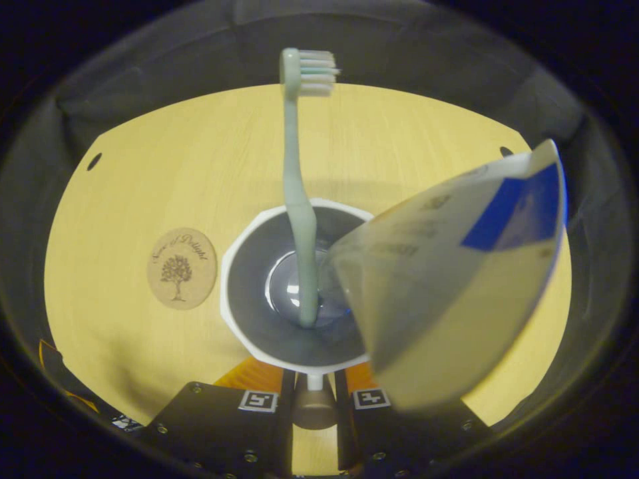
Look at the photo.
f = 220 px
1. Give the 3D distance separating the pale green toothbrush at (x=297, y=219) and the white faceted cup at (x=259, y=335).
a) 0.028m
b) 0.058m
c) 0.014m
b
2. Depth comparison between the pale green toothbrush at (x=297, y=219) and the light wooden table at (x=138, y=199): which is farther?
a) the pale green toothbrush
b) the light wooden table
b
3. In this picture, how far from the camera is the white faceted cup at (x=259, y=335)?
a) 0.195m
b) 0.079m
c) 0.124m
b
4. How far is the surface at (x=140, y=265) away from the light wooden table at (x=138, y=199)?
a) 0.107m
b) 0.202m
a
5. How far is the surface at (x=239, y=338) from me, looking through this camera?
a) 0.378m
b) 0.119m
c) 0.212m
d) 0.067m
d
